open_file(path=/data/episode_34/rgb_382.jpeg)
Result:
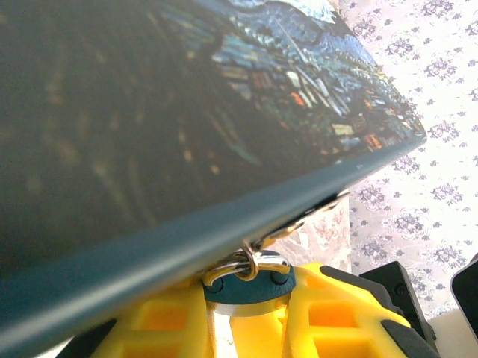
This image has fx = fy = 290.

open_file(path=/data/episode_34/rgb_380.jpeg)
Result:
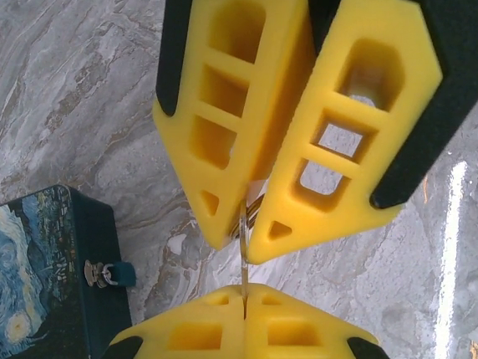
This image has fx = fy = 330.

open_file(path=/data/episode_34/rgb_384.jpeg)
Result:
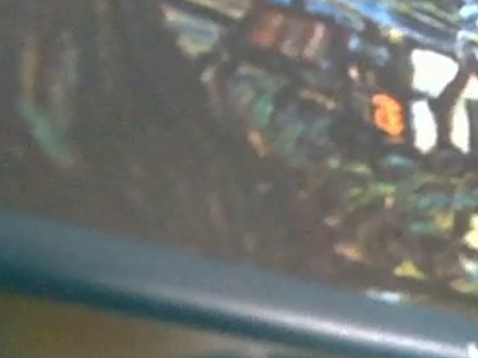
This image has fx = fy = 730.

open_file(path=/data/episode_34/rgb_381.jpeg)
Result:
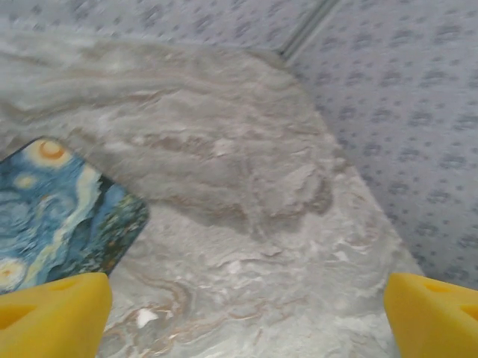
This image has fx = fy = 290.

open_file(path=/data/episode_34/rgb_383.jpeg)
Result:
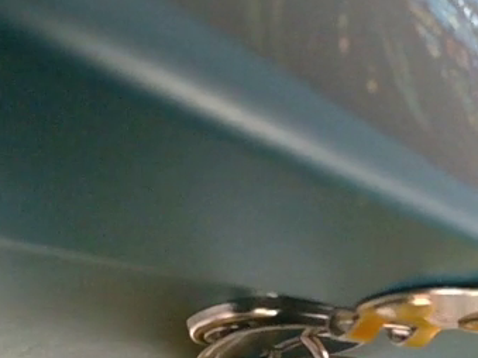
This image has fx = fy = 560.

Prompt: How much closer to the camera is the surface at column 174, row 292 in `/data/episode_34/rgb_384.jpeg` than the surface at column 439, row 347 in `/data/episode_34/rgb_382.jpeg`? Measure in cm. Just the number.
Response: 8.2

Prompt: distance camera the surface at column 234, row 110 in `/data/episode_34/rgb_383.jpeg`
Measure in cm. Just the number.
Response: 3.5

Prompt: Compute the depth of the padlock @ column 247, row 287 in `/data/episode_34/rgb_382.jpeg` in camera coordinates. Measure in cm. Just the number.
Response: 7.6

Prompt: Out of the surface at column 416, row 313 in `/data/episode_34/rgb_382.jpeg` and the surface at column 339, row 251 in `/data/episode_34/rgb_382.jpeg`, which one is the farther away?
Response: surface at column 339, row 251 in `/data/episode_34/rgb_382.jpeg`

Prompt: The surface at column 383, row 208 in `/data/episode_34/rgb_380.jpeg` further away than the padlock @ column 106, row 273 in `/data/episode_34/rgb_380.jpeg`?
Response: nope

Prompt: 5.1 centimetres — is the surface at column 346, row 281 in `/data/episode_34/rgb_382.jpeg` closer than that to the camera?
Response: nope

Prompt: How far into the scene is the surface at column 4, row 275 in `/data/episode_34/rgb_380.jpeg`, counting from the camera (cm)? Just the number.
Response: 28.2

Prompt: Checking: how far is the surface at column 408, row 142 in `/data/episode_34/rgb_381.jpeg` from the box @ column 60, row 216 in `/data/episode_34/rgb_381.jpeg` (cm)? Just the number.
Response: 71.2

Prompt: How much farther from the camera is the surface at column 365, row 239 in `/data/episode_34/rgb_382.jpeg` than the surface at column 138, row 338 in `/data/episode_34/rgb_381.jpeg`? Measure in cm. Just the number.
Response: 31.0

